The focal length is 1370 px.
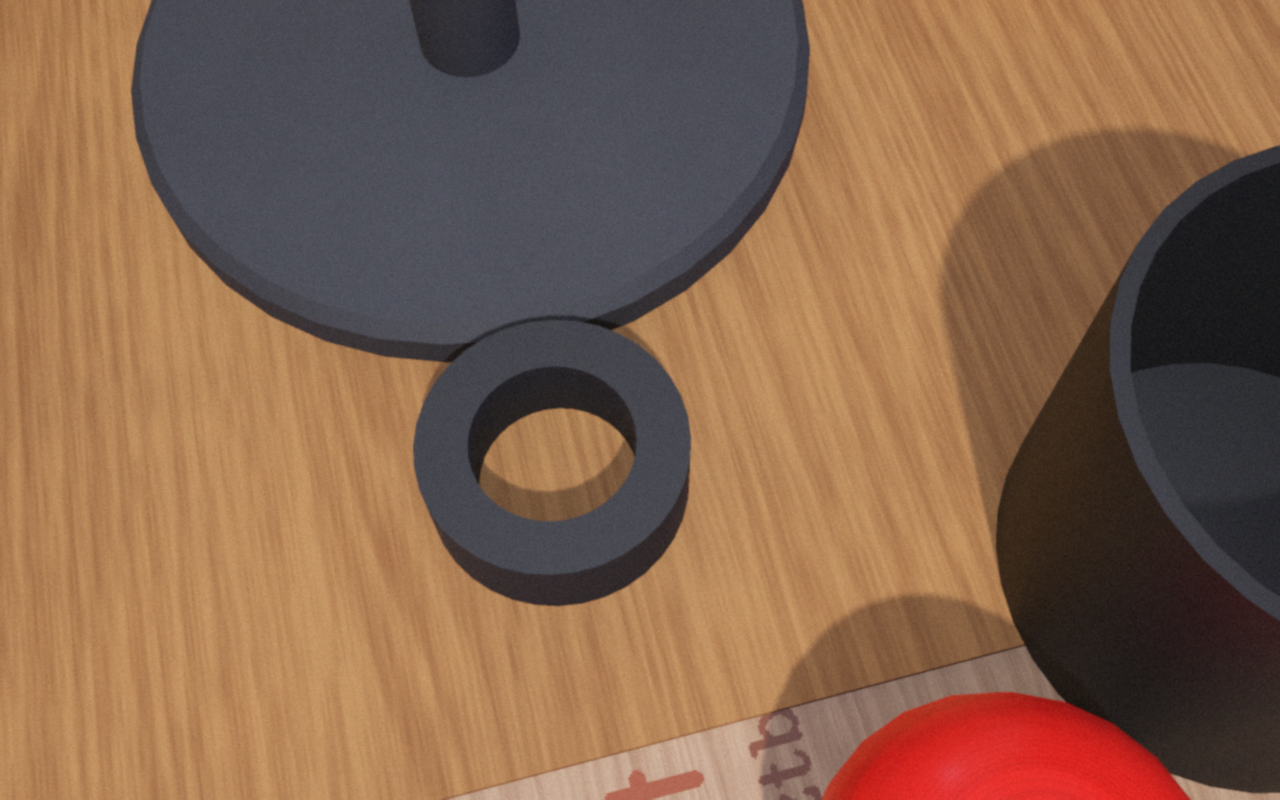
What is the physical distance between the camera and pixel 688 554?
10.56 inches

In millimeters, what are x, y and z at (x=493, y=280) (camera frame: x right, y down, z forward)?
(-30, -24, 280)

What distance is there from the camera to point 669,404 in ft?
0.857

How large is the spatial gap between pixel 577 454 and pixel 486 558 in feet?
0.123

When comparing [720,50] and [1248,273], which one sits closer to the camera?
[1248,273]

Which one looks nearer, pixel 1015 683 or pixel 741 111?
pixel 1015 683

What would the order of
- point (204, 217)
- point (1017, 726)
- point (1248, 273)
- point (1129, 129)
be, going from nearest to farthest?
1. point (1017, 726)
2. point (1248, 273)
3. point (204, 217)
4. point (1129, 129)

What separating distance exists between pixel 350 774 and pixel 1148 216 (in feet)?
0.668

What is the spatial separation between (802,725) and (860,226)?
11.0cm

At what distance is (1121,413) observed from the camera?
19.6 centimetres

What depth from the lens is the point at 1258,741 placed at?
219 mm

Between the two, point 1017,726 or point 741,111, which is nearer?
point 1017,726

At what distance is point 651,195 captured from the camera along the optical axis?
11.35 inches

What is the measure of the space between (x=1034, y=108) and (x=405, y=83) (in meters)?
0.143

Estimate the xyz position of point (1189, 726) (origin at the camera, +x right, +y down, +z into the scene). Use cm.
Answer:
(9.1, 5.4, 22.6)

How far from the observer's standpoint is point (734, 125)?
11.65 inches

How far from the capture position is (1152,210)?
0.301 metres

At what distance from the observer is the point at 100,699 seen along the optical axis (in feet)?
0.845

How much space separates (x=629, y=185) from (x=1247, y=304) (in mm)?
124

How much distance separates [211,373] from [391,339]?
41mm

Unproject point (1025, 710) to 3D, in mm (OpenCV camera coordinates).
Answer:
(58, 47, 207)

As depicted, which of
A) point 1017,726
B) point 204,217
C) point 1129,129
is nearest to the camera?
point 1017,726

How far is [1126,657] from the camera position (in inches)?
8.79
